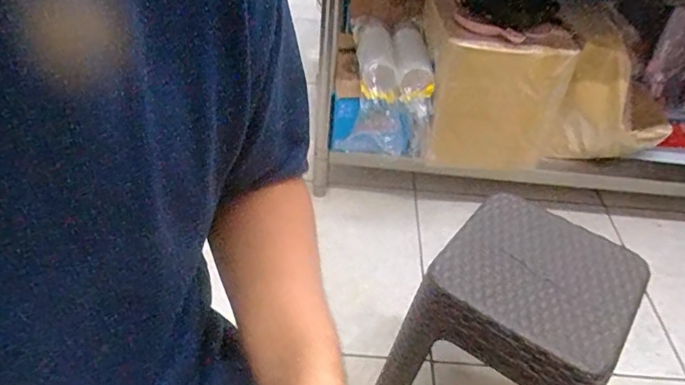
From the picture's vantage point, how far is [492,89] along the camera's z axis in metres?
1.377

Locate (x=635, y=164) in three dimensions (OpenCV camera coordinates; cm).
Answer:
(87.6, -8.4, 160.6)

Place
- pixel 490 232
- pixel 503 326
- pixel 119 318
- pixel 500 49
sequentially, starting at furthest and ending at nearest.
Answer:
1. pixel 500 49
2. pixel 490 232
3. pixel 503 326
4. pixel 119 318

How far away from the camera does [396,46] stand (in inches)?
59.02

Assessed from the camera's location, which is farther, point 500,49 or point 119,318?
point 500,49

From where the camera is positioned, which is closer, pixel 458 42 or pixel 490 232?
pixel 490 232

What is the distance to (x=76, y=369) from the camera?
1.299 ft

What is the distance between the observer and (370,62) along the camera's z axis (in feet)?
4.443

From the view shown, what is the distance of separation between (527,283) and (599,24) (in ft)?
3.076

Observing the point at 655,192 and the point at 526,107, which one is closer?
the point at 526,107

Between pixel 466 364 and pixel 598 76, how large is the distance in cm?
82.7

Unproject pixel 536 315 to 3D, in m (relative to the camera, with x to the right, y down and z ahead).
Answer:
(0.270, 0.171, 0.745)

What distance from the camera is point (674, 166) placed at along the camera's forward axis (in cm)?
160.6

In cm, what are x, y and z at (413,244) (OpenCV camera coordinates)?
(20.5, 15.0, 154.9)

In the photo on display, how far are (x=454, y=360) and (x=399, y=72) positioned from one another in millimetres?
718

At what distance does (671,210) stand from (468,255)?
1179 mm

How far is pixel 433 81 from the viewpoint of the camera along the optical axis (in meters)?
1.382

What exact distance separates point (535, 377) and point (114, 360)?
21.28 inches

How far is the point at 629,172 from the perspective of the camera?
159.2 cm

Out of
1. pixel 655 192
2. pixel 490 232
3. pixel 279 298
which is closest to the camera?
pixel 279 298

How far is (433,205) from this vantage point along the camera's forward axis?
1.644 meters

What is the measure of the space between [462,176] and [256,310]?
137.0cm

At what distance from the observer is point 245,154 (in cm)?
41.1
